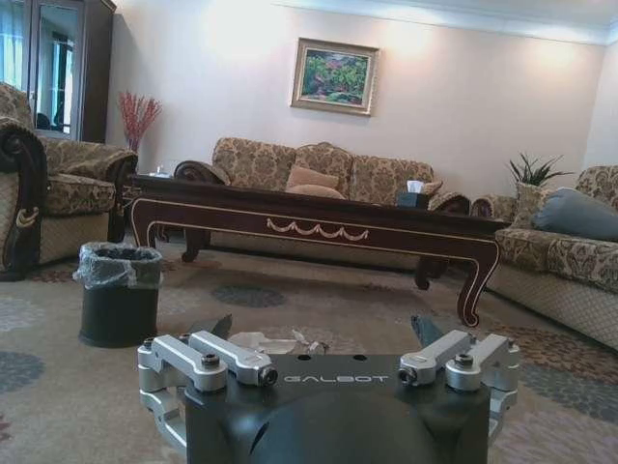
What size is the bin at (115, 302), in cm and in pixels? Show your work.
Real span ≈ 35.1 cm
Edge pixels: (114, 347), (118, 242)
Span in the image = √((118 - 114)² + (347 - 242)²) = 105 px
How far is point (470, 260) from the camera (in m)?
1.74
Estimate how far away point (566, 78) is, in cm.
374.3
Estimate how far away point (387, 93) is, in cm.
376.0
